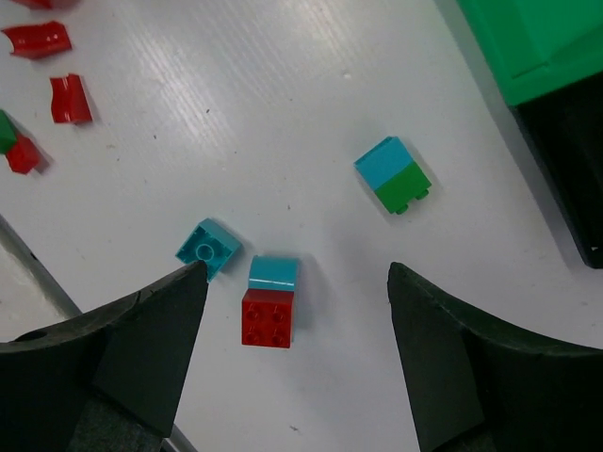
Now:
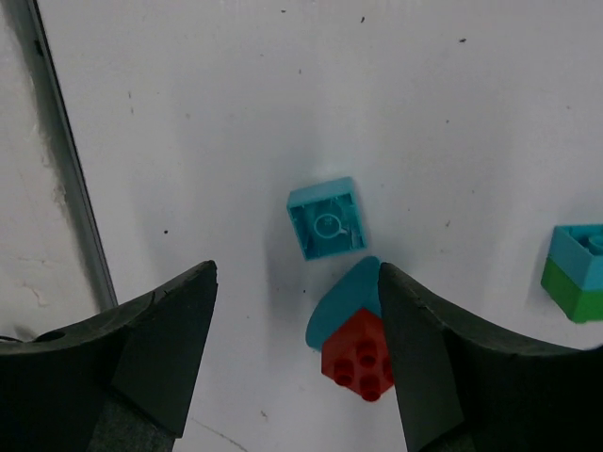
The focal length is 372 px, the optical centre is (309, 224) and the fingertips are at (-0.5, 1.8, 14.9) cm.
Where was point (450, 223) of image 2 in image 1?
[290, 205]
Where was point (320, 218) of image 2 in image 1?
[200, 247]
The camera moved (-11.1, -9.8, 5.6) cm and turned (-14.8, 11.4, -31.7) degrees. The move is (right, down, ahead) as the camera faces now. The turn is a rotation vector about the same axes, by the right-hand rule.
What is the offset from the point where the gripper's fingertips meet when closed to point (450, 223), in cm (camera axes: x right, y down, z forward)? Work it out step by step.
In image 1: (290, 205)
Lens distortion: small
With the camera's turn undone = (290, 205) rotated by (14.8, -11.4, 31.7) degrees = (256, 79)
Disparity in x = 256 - 450 = -194 px
Pixels from centre = 256 - 309 = -53 px
Depth = (focal length × move right - pixels from centre × move ahead) / disparity = (372 × (-11.1) - (-53) × 5.6) / (-194) = (-4129.2 - (-296.8)) / (-194) = -3832.4 / (-194) = 19.8 cm
Right of the camera = (x - centre x) × depth / focal length = (450 - 309) × 19.8 / 372 = 7.5 cm
Down from the camera = (y - centre y) × depth / focal length = (223 - 224) × 19.8 / 372 = -0.1 cm
Offset = (right, down, depth) - fingertips = (7.5, -0.1, 19.8) - (-0.5, 1.8, 14.9) = (8.0, -1.9, 4.9) cm
Between the fingers? no
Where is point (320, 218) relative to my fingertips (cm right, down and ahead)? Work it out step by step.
In image 1: (200, 247)
Lens distortion: small
With the camera's turn undone = (200, 247) rotated by (14.8, -11.4, 31.7) degrees = (143, 61)
Disparity in x = 143 - 320 = -177 px
Pixels from centre = 143 - 309 = -166 px
Depth = (focal length × move right - pixels from centre × move ahead) / disparity = (372 × (-11.1) - (-166) × 5.6) / (-177) = (-4129.2 - (-929.6)) / (-177) = -3199.6 / (-177) = 18.1 cm
Right of the camera = (x - centre x) × depth / focal length = (320 - 309) × 18.1 / 372 = 0.5 cm
Down from the camera = (y - centre y) × depth / focal length = (218 - 224) × 18.1 / 372 = -0.3 cm
Offset = (right, down, depth) - fingertips = (0.5, -0.3, 18.1) - (-0.5, 1.8, 14.9) = (1.0, -2.1, 3.2) cm
Between the fingers? no
